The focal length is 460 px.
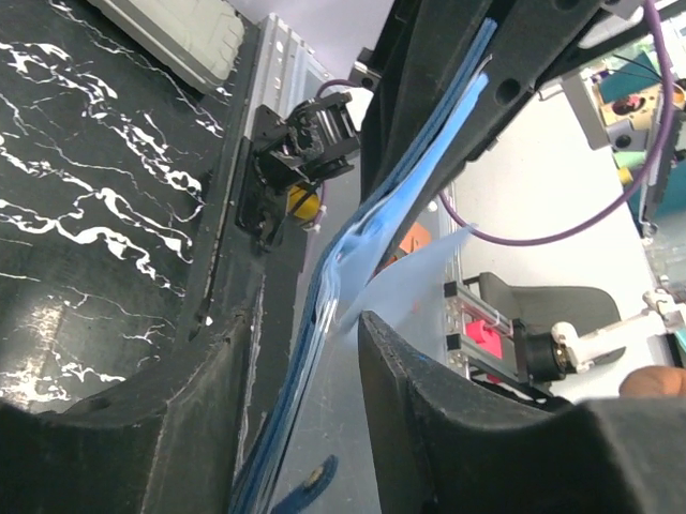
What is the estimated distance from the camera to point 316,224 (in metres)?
0.66

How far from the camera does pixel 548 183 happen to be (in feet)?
8.63

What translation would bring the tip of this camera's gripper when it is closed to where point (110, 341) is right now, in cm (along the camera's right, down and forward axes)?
(-18.7, 5.4, 23.7)

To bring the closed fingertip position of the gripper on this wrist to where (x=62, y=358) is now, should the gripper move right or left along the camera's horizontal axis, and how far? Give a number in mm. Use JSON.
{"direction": "left", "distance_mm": 210}

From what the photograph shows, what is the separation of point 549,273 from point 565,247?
155mm

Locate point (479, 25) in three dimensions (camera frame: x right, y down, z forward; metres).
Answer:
(0.050, -0.085, 0.173)

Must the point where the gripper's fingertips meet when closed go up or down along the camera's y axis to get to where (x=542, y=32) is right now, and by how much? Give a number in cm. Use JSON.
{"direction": "up", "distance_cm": 9.5}

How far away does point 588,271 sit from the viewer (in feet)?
7.56

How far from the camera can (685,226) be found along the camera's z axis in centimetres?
234.2

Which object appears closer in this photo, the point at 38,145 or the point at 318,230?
the point at 38,145

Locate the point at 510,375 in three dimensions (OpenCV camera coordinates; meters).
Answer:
(0.348, 0.247, 0.989)

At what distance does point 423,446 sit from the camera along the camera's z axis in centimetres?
7.0

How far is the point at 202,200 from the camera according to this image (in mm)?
511

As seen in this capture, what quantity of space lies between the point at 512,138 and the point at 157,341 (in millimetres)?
2840

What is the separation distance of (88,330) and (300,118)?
0.30 meters

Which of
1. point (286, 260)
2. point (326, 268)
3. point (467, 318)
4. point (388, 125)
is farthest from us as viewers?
point (467, 318)

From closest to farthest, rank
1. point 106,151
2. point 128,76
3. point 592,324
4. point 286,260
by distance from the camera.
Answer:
point 106,151 < point 128,76 < point 286,260 < point 592,324

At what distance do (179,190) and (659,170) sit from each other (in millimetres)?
614

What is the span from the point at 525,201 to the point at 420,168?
273.0 cm

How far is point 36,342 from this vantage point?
340 millimetres

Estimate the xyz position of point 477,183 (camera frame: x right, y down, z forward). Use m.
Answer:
(0.821, -0.451, 2.920)

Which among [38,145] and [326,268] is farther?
[38,145]

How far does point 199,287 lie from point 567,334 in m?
0.85

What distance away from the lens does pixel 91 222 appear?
0.40 metres

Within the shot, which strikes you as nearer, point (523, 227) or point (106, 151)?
point (106, 151)

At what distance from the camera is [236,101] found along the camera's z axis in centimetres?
60.7

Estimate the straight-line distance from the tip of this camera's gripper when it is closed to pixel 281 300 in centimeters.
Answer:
42.1
